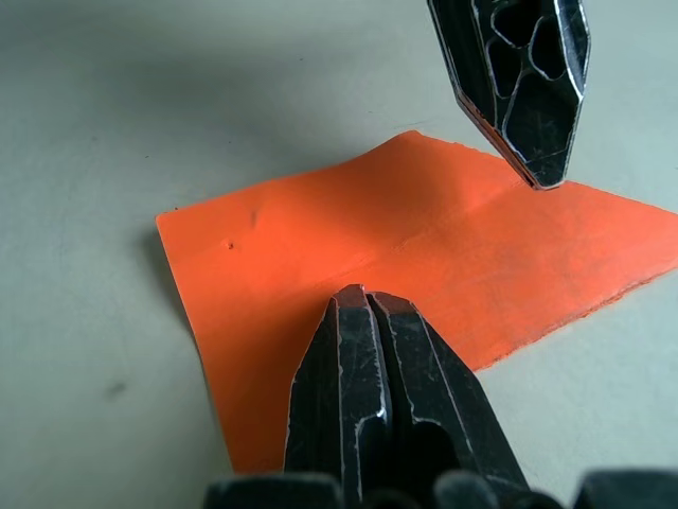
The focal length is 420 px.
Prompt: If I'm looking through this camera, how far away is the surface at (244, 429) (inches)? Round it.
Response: That's 3 in.

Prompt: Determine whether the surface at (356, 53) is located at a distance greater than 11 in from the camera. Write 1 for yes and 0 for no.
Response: 0

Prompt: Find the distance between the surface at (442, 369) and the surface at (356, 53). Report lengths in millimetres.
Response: 148 mm

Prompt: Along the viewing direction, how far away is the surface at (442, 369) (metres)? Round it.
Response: Its depth is about 0.07 m.

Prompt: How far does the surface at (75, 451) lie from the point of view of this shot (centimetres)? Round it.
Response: It's 9 cm away.

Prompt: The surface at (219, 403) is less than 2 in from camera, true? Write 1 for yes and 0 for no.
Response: 0

